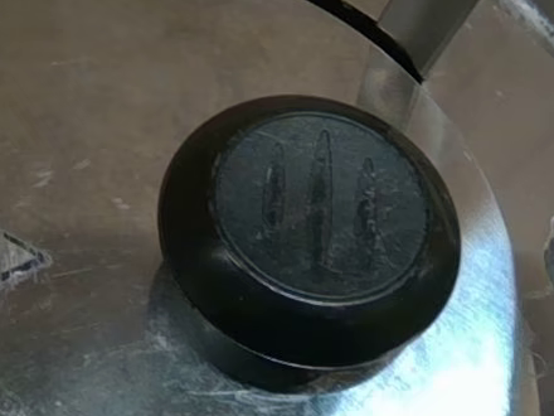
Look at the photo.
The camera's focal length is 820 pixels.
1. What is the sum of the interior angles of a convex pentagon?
The interior angles of a convex pentagon sum to 540 degrees.
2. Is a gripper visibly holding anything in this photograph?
No, a gripper is not visibly holding anything in the photograph.
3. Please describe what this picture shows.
The picture shows a close view of a black, rounded knob with three elongated vertical marks on its worn top, set against a scratched, shiny surface with a curved edge.
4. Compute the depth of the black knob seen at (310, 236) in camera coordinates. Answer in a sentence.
The black knob seen at (310, 236) sits about 12.0 centimetres away.
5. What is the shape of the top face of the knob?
The top face of the knob is round.
